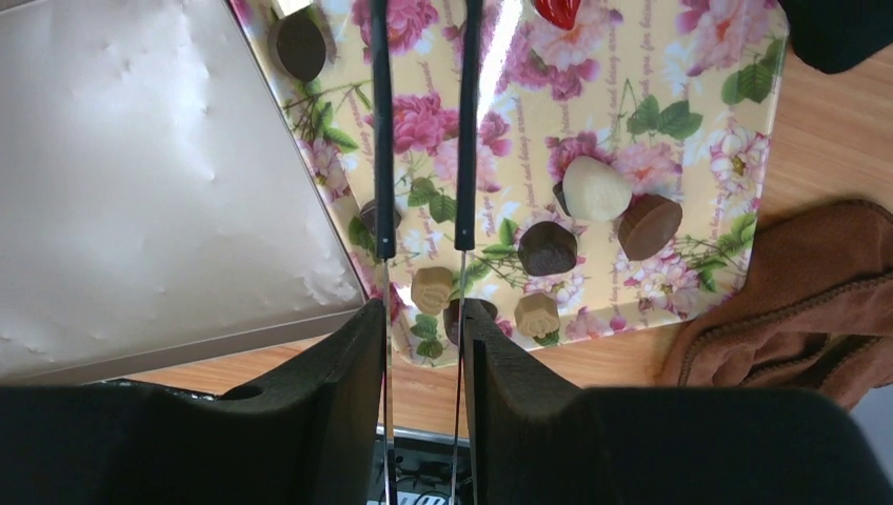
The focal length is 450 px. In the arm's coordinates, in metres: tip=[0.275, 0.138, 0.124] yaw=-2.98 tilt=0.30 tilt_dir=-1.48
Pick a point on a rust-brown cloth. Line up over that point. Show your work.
Rust-brown cloth: at (810, 255)
Going straight down, the gripper lands at: (427, 182)
Error right in the picture ≈ 0.207 m
Error up in the picture ≈ -0.037 m
Picture right, in the arm's axes = (cos(yaw), sin(yaw)) = (cos(-2.98), sin(-2.98)) = (-0.987, -0.161)
Picture up, in the arm's axes = (-sin(yaw), cos(yaw)) = (0.161, -0.987)
Move = error right * picture right + error up * picture up = 0.207 * (-0.987, -0.161) + (-0.037) * (0.161, -0.987) = (-0.210, 0.003) m
New position = tip + move = (0.275, 0.138) + (-0.210, 0.003) = (0.065, 0.141) m
Length of the move = sqrt((-0.210)^2 + 0.003^2) = 0.210 m
Already lined up (within 0.02 m)? 0.210 >= 0.02, so no
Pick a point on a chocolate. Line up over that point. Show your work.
Chocolate: at (652, 220)
Going straight down, the gripper lands at: (427, 182)
Error right in the picture ≈ 0.114 m
Error up in the picture ≈ -0.015 m
Picture right, in the arm's axes = (cos(yaw), sin(yaw)) = (cos(-2.98), sin(-2.98)) = (-0.987, -0.161)
Picture up, in the arm's axes = (-sin(yaw), cos(yaw)) = (0.161, -0.987)
Move = error right * picture right + error up * picture up = 0.114 * (-0.987, -0.161) + (-0.015) * (0.161, -0.987) = (-0.115, -0.004) m
New position = tip + move = (0.275, 0.138) + (-0.115, -0.004) = (0.160, 0.134) m
Length of the move = sqrt((-0.115)^2 + (-0.004)^2) = 0.115 m
Already lined up (within 0.02 m)? 0.115 >= 0.02, so no
